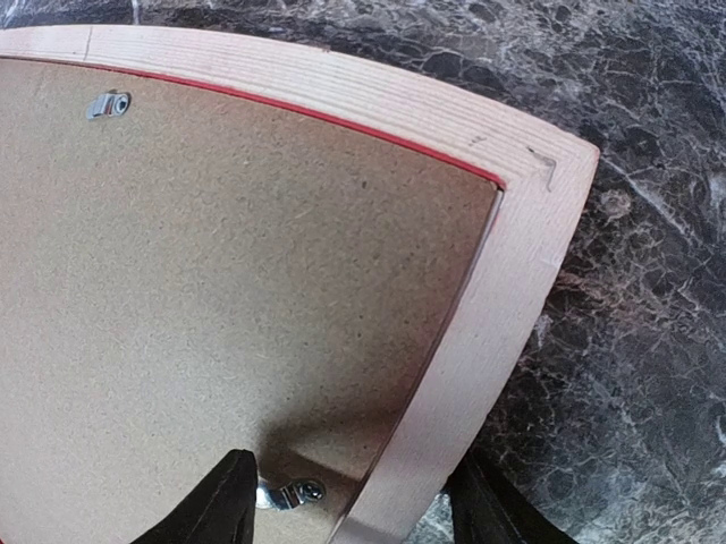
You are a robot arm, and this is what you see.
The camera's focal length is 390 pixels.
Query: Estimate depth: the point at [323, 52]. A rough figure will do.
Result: Depth: 9 centimeters.
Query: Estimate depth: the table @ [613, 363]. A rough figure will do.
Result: Depth: 8 centimeters.
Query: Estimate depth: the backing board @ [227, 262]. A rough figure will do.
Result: Depth: 10 centimeters.
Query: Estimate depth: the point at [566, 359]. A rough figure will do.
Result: Depth: 9 centimeters.
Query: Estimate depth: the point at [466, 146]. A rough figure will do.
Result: Depth: 8 centimeters.
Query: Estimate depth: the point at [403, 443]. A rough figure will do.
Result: Depth: 9 centimeters.
